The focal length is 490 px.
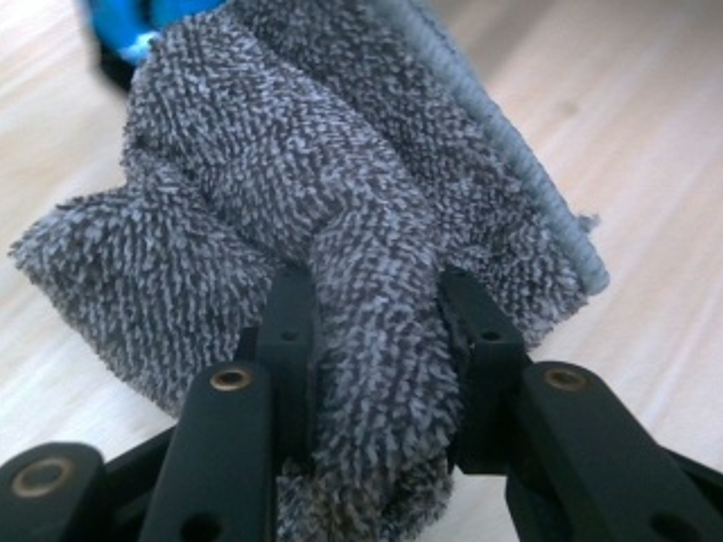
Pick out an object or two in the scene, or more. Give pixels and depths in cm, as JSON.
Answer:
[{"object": "blue car", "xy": [125, 25], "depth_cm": 10.0}, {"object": "grey terry cloth", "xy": [342, 204], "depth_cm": 8.9}]

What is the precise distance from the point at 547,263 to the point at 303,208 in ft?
0.164

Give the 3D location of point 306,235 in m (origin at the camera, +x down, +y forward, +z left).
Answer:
(-0.007, 0.091, 0.010)

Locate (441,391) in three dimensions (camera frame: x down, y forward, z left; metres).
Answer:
(0.018, 0.076, -0.012)

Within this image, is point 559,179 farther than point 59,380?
Yes

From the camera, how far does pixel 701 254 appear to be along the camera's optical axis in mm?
151

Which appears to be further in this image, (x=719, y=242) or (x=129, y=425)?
(x=719, y=242)

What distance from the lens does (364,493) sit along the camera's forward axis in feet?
0.235

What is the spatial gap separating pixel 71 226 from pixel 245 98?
40 mm

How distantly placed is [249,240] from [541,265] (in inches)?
2.28

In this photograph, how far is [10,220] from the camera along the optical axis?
0.387 ft

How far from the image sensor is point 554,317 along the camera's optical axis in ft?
0.335

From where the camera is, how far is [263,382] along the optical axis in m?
0.066

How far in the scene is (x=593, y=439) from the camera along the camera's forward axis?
6.0 centimetres

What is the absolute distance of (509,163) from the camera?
10.0cm

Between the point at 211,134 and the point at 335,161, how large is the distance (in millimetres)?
25

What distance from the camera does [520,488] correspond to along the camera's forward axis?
2.82 inches
